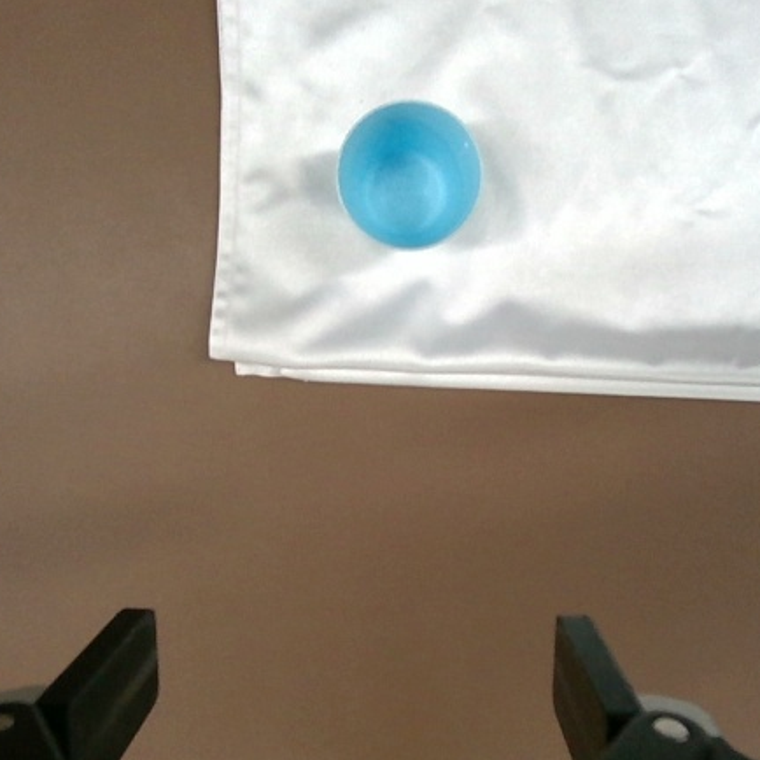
Could you estimate how far the blue cup is from the gripper's fingertips in each direction? Please give signed x, y, z in cm, where the axes are x right, y down, z forward. Answer: (1.5, -20.7, 26.2)
